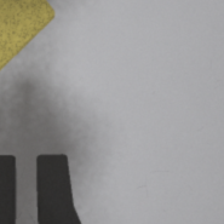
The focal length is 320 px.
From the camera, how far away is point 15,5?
0.133 m

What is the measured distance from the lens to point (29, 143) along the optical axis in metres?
0.210

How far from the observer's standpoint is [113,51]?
0.216 metres

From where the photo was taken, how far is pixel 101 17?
0.661 feet

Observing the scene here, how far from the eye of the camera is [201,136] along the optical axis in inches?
11.54
